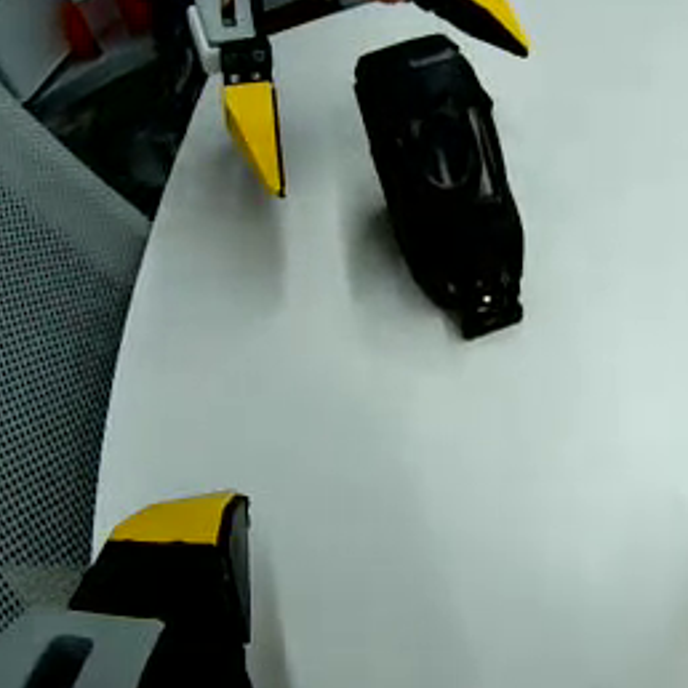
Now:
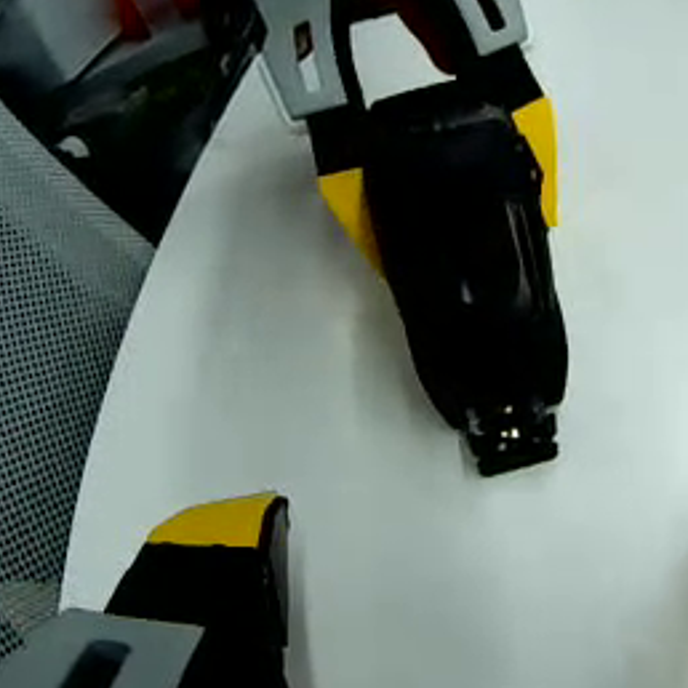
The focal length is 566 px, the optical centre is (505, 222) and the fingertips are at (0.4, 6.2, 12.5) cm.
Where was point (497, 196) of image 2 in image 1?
[461, 107]
